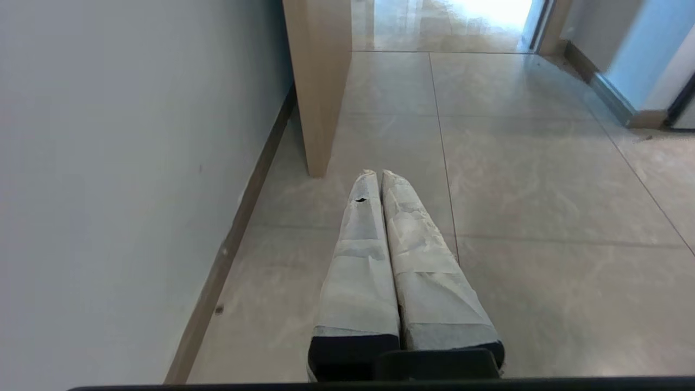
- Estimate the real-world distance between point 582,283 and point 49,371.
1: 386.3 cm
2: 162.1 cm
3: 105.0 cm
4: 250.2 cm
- 3: 105.0 cm
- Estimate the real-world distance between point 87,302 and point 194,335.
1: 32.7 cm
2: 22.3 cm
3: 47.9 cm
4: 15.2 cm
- 1: 32.7 cm
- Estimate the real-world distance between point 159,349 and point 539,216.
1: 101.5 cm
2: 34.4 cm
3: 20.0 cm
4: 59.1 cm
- 1: 101.5 cm
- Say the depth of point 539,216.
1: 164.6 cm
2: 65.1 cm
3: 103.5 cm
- 3: 103.5 cm
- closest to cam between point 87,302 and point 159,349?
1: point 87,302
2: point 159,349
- 1: point 87,302
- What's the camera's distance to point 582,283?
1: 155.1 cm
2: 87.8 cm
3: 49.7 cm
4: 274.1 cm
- 2: 87.8 cm
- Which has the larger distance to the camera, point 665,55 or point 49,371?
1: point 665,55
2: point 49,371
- 1: point 665,55
